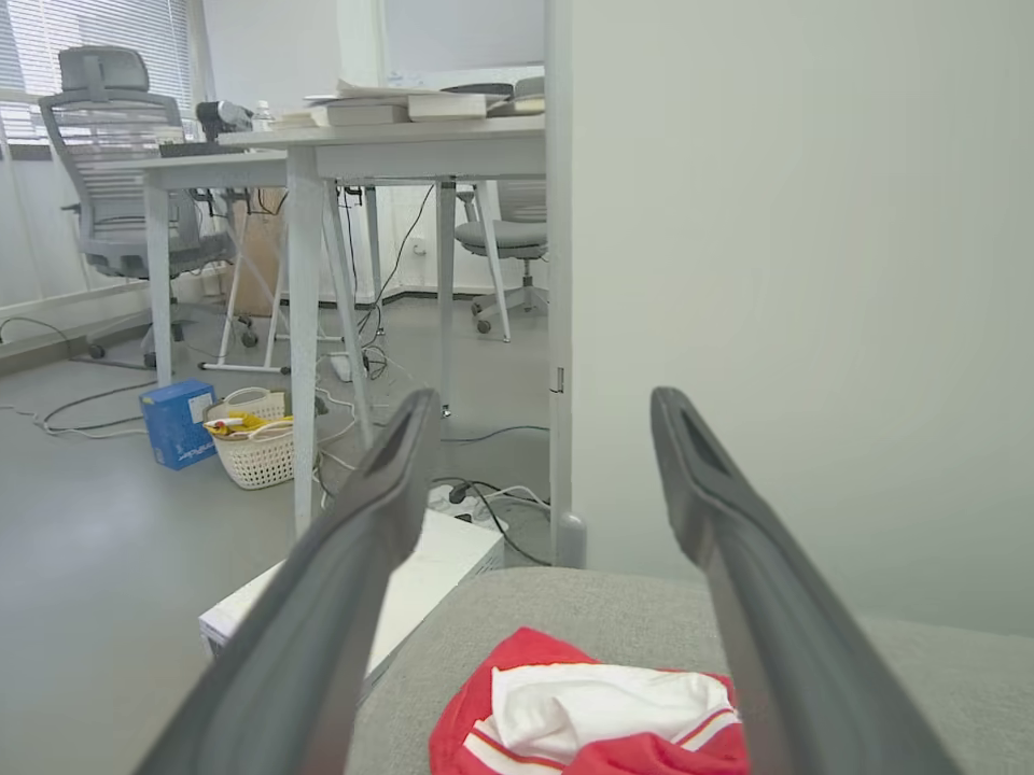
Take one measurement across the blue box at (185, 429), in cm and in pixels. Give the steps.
Real size ≈ 21.3 cm
Opposite edges: (173, 384), (194, 461)
Size in pixels = √((194 − 173)² + (461 − 384)²) = 80 px
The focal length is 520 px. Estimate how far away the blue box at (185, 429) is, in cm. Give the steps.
Distance = focal length × real size / size in pixels = 520 × 21.3 / 80 = 138.4 cm
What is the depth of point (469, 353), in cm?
229.0
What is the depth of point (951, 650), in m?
0.353
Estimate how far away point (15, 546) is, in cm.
109.3
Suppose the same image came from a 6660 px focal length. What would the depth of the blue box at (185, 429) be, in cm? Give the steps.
Distance = focal length × real size / size in pixels = 6660 × 21.3 / 80 = 1773.2 cm
